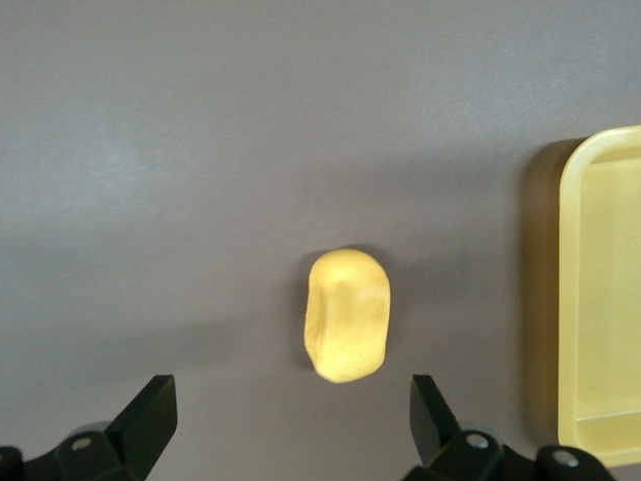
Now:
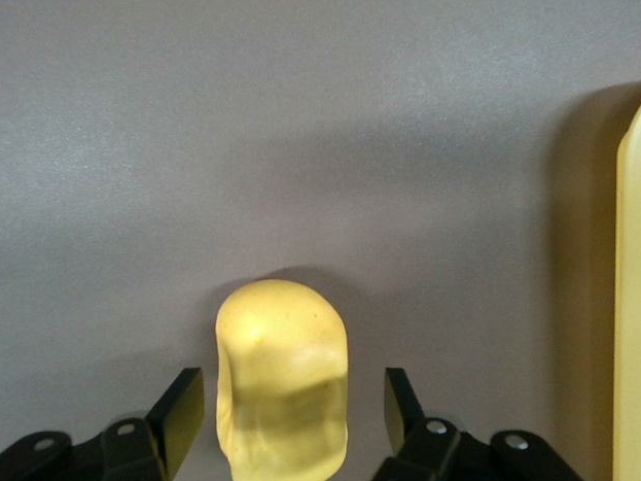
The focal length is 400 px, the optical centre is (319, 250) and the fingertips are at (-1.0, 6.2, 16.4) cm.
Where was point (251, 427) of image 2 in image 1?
[334, 331]
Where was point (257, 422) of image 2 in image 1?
[337, 328]
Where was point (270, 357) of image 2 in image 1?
[347, 290]
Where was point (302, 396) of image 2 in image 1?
[363, 315]
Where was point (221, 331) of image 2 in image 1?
[316, 277]
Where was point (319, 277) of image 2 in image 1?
[372, 250]
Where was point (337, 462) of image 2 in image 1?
[380, 361]
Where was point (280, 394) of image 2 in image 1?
[353, 315]
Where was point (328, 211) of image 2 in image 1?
[379, 210]
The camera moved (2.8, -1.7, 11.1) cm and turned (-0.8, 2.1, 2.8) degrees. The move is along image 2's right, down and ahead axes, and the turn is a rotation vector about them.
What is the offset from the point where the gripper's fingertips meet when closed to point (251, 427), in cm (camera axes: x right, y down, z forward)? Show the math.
Match in image 1: (334, 331)
Lens distortion: small
Without the rotation = (334, 331) rotated by (0.8, -2.1, -2.8) degrees = (323, 325)
Disparity in y = 325 - 427 = -102 px
Pixels from centre = 325 - 250 = 75 px
Depth = (focal length * move down - pixels from centre * move ahead) / disparity = (400 * (-1.7) - 75 * 11.1) / (-102) = (-680 - 832.5) / (-102) = -1512.5 / (-102) = 14.8 cm
Right of the camera = (x - centre x) * depth / focal length = (251 - 319) * 14.8 / 400 = -2.5 cm
Down from the camera = (y - centre y) * depth / focal length = (427 - 250) * 14.8 / 400 = 6.5 cm
From the fingertips = (right, down, depth) - fingertips = (-2.5, 6.5, 14.8) - (-1.0, 6.2, 16.4) = (-1.5, 0.3, -1.6) cm
Is that point where the fingertips would close? yes
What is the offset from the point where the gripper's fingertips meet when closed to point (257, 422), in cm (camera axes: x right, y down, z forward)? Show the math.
Match in image 1: (337, 328)
Lens distortion: small
Without the rotation = (337, 328) rotated by (0.8, -2.1, -2.8) degrees = (326, 322)
Disparity in y = 322 - 422 = -100 px
Pixels from centre = 322 - 250 = 72 px
Depth = (focal length * move down - pixels from centre * move ahead) / disparity = (400 * (-1.7) - 72 * 11.1) / (-100) = (-680 - 799.2) / (-100) = -1479.2 / (-100) = 14.8 cm
Right of the camera = (x - centre x) * depth / focal length = (257 - 319) * 14.8 / 400 = -2.3 cm
Down from the camera = (y - centre y) * depth / focal length = (422 - 250) * 14.8 / 400 = 6.4 cm
From the fingertips = (right, down, depth) - fingertips = (-2.3, 6.4, 14.8) - (-1.0, 6.2, 16.4) = (-1.3, 0.2, -1.6) cm
Is that point where the fingertips would close? yes
